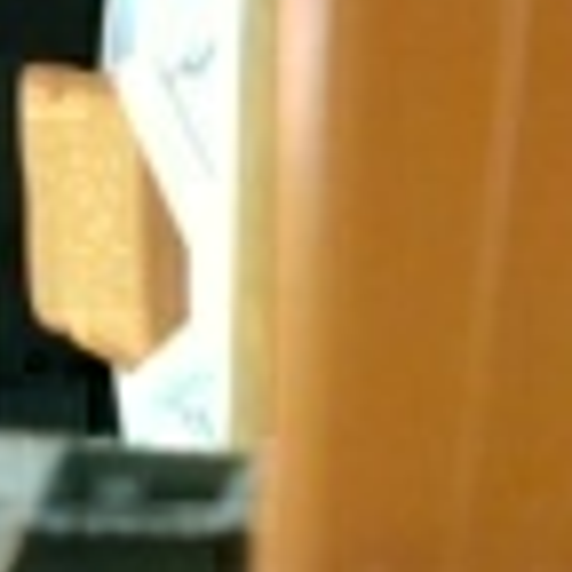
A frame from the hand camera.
Not the pixel distance, the real one: how far is the spot at pixel (123,226) from the spot at pixel (186,321)? Measure in millimeters. No need to be exact.
Measured in 3D, the distance from the spot at pixel (123,226) to the spot at pixel (186,321) is 32 millimeters.

Is it the case that the spot at pixel (115,210) lies farther from the camera than the spot at pixel (218,139)? Yes or no?
yes

is the spot at pixel (107,297) nearer to camera compared to the spot at pixel (11,282)
Yes or no?
yes

